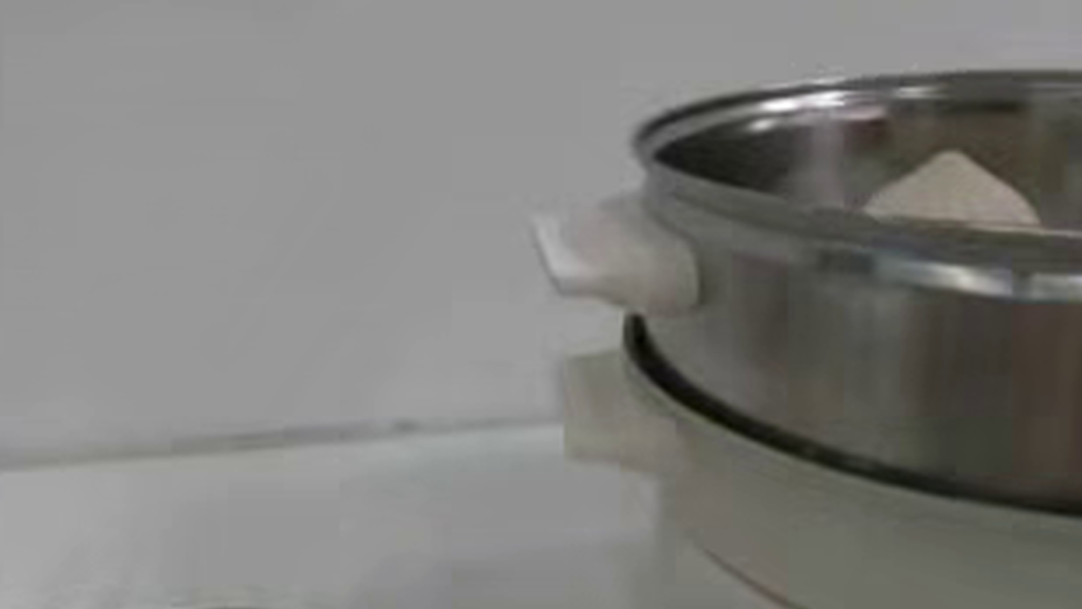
the handle at [611, 257]_width: 0.042 m.
